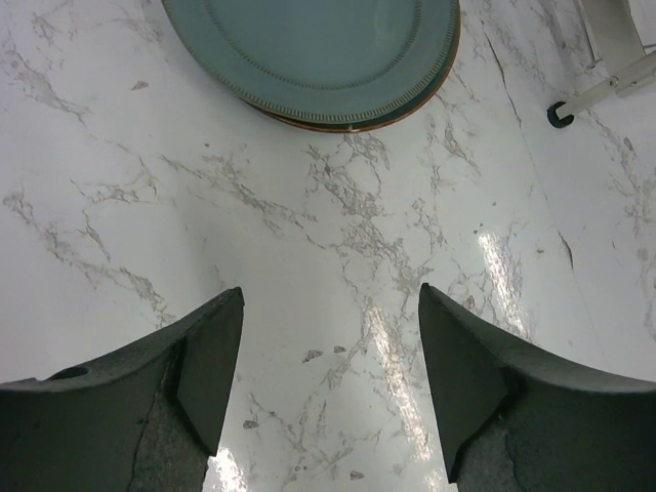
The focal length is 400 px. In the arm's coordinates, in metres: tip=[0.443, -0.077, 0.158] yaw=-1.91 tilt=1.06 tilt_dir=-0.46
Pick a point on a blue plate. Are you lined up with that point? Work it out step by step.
Blue plate: pixel (331, 62)
Going straight down, the gripper lands at: (289, 306)
Offset right in the picture ≈ 0.024 m
Offset up in the picture ≈ 0.177 m
Picture right, in the arm's axes = (cos(yaw), sin(yaw)) = (cos(-1.91), sin(-1.91)) = (-0.333, -0.943)
Picture up, in the arm's axes = (-sin(yaw), cos(yaw)) = (0.943, -0.333)
Move = offset right × picture right + offset up × picture up = 0.024 × (-0.333, -0.943) + 0.177 × (0.943, -0.333) = (0.159, -0.082) m
Target = tip + move = (0.443, -0.077) + (0.159, -0.082) = (0.602, -0.159) m
Distance to move = √(0.159² + (-0.082)²) = 0.179 m
Lined up (within 0.02 m)? 0.179 ≥ 0.02, so no
